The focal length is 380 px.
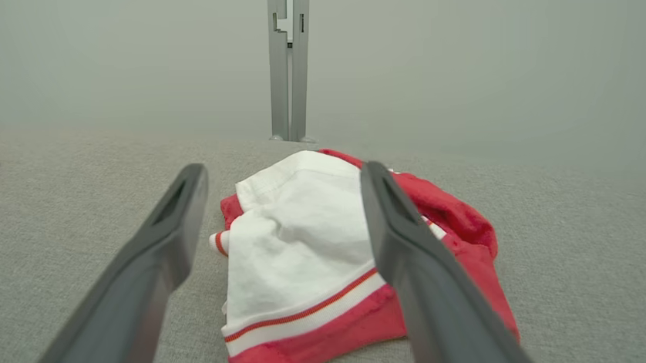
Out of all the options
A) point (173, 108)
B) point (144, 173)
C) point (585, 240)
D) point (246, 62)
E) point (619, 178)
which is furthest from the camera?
point (173, 108)

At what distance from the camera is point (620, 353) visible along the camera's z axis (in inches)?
10.45

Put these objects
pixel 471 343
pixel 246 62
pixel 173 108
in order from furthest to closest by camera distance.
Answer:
pixel 173 108 > pixel 246 62 > pixel 471 343

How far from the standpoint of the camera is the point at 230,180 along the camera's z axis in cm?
40.8

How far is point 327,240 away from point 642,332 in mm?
218

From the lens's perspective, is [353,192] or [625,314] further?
[625,314]

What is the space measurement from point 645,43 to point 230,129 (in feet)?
2.57

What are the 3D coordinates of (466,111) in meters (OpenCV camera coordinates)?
(0.278, -0.138, 0.777)

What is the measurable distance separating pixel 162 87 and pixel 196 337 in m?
0.71

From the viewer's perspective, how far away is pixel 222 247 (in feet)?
0.78

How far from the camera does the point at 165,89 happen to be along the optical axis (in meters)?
0.82

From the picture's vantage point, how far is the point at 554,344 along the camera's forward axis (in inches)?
10.55

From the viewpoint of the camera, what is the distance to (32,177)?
1.299ft

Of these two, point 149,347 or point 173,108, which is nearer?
point 149,347

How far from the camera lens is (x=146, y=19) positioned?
74.1cm

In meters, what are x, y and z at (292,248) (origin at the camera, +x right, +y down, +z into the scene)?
(-0.019, 0.042, 0.243)

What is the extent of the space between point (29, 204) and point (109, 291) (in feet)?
1.27

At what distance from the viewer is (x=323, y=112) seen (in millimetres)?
811

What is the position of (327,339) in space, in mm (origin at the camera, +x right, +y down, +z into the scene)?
(2, 92, 236)

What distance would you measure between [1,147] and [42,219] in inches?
9.46

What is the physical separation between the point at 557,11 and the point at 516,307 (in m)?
0.60

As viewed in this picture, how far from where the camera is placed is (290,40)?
2.444 feet

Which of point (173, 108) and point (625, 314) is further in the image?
point (173, 108)
